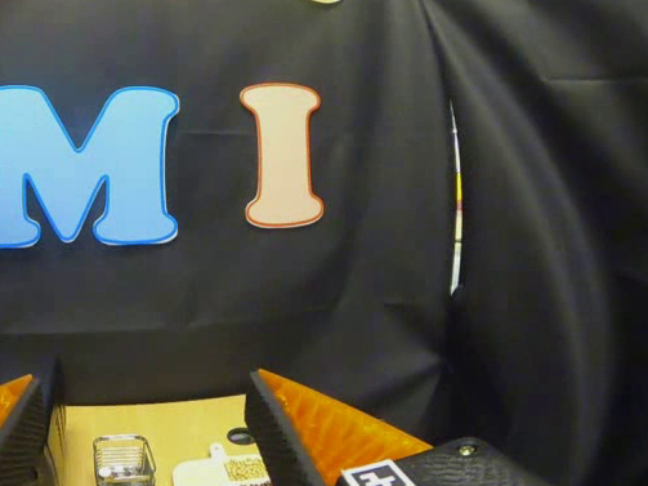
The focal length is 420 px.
Prompt: In this picture, how far from the camera is point (36, 237)?
[a] 12 centimetres
[b] 26 centimetres
[c] 114 centimetres
[d] 54 centimetres
Response: d

Prompt: Is point (195, 361) located more distant from the camera compared to point (378, 227)?
[a] No
[b] Yes
Response: a

Prompt: I'm checking: point (184, 213) further than 30 centimetres from the camera?
[a] Yes
[b] No
Response: a

Prompt: What is the depth value of point (402, 290)?
[a] 43 centimetres
[b] 92 centimetres
[c] 201 centimetres
[d] 20 centimetres
Response: b

Prompt: Along the viewing direction, how far away is point (70, 191)?
[a] 12 centimetres
[b] 27 centimetres
[c] 120 centimetres
[d] 56 centimetres
Response: d

Prompt: Tell me how far into the scene point (76, 339) sits, measured from the camera.
[a] 117 centimetres
[b] 31 centimetres
[c] 16 centimetres
[d] 60 centimetres
Response: d

